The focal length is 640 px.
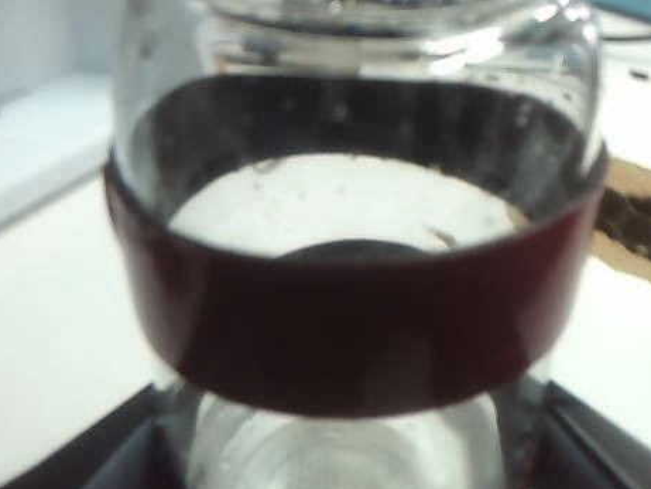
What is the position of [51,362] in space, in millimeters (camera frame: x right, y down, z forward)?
(-96, 41, 230)

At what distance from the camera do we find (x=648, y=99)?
0.36 m

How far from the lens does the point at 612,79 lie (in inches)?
15.04

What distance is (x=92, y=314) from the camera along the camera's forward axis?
246mm

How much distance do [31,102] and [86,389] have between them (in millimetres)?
153

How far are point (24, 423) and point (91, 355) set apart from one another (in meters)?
0.03

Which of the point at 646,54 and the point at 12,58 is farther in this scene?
the point at 646,54

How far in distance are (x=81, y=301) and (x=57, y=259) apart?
29 mm

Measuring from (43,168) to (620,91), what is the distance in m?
0.32

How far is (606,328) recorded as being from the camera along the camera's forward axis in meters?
0.24

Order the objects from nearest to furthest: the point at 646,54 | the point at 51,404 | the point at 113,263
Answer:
the point at 51,404 → the point at 113,263 → the point at 646,54

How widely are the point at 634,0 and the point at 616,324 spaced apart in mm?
334

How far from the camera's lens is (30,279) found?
26.0 cm

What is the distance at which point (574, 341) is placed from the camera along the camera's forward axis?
0.23 meters

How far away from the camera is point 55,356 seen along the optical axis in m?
0.23

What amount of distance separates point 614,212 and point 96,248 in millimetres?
230

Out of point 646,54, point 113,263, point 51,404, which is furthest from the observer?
point 646,54

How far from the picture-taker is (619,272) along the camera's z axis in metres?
0.26

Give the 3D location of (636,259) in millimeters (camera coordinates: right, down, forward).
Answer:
(130, 6, 267)

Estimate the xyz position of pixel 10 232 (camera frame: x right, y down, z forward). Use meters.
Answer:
(-0.134, -0.005, 0.279)

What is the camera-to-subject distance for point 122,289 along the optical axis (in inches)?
10.10
